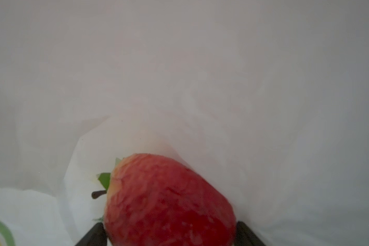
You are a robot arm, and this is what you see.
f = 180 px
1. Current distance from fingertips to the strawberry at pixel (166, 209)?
About 2.5 cm from the strawberry at pixel (166, 209).
